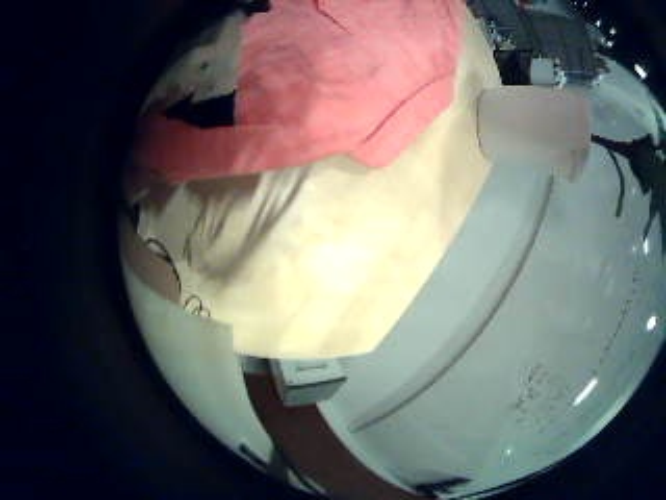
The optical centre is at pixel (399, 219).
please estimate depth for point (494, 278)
Looks like 626 mm.
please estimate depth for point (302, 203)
Looks like 134 mm.
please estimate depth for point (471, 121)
Looks like 249 mm.
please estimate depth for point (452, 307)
Looks like 672 mm.
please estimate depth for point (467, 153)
Looks like 272 mm.
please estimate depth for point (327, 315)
Looks like 197 mm.
